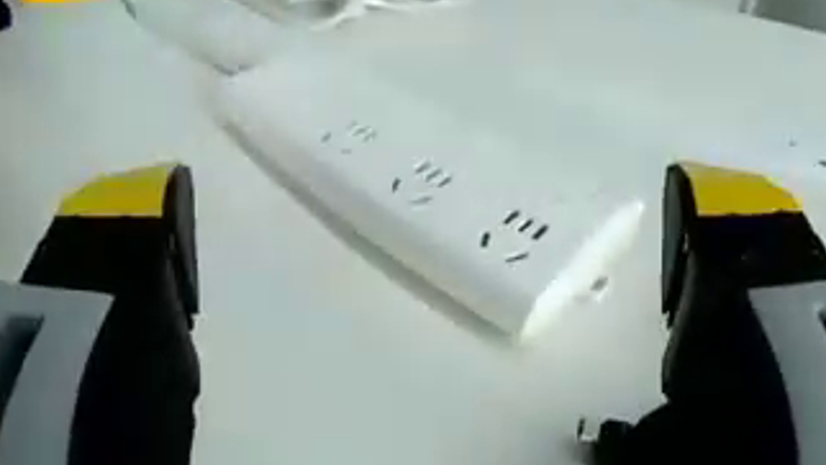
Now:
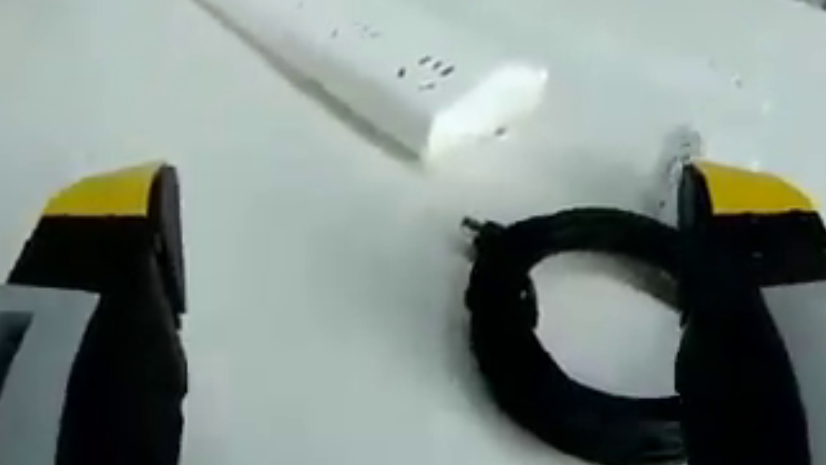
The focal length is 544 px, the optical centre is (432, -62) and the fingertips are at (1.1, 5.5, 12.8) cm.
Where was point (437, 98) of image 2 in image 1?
[533, 272]
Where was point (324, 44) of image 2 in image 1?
[389, 203]
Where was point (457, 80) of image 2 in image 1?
[554, 245]
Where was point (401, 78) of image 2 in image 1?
[486, 246]
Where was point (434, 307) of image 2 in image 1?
out of view
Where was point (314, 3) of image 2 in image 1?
[367, 137]
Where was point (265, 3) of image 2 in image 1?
[313, 140]
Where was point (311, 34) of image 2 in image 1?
[371, 187]
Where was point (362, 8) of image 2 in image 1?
[421, 139]
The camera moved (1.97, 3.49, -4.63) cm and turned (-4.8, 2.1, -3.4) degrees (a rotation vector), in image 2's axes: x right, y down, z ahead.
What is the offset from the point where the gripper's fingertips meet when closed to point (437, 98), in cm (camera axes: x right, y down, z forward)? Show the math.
Match in image 1: (533, 272)
Lens distortion: too large to triangulate
Depth: about 21.2 cm
Right of the camera: about 0.2 cm
Down from the camera: about 6.4 cm
Offset = (right, down, depth) - fingertips = (0.2, 6.4, 21.2) - (1.1, 5.5, 12.8) = (-0.9, 0.9, 8.4) cm
Would closing now pinch that exact spot? no
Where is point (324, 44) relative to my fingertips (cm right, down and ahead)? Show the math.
Match in image 1: (389, 203)
Lens distortion: too large to triangulate
Depth: about 24.4 cm
Right of the camera: about -5.0 cm
Down from the camera: about 4.9 cm
Offset = (right, down, depth) - fingertips = (-5.0, 4.9, 24.4) - (1.1, 5.5, 12.8) = (-6.1, -0.6, 11.6) cm
Would closing now pinch that exact spot? no
